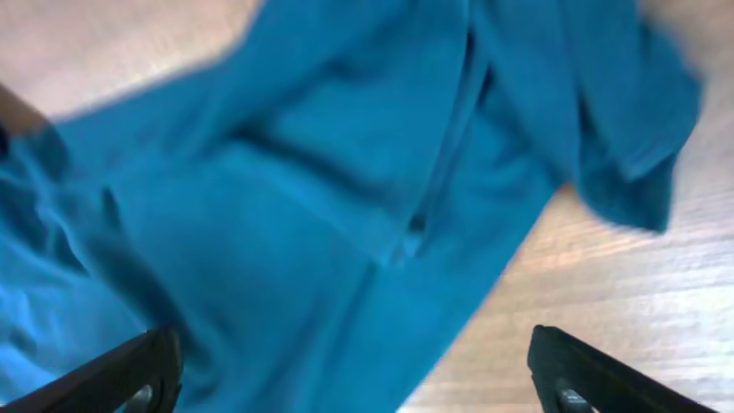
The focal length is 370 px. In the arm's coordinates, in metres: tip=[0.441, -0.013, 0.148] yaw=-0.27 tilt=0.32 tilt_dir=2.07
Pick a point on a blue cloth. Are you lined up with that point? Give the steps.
Blue cloth: pixel (283, 208)
Where the gripper would land: (417, 216)
Gap right in the picture ≈ -0.091 m
Gap up in the picture ≈ 0.001 m
Picture right, in the arm's axes = (cos(yaw), sin(yaw)) = (cos(-0.27), sin(-0.27)) = (0.964, -0.267)
Picture up, in the arm's axes = (-sin(yaw), cos(yaw)) = (0.267, 0.964)
Move = gap right × picture right + gap up × picture up = -0.091 × (0.964, -0.267) + 0.001 × (0.267, 0.964) = (-0.087, 0.025) m
Target = tip + move = (0.441, -0.013) + (-0.087, 0.025) = (0.354, 0.012) m
Length of the move = √((-0.087)² + 0.025²) = 0.091 m
Lined up (within 0.02 m)? 0.091 ≥ 0.02, so no
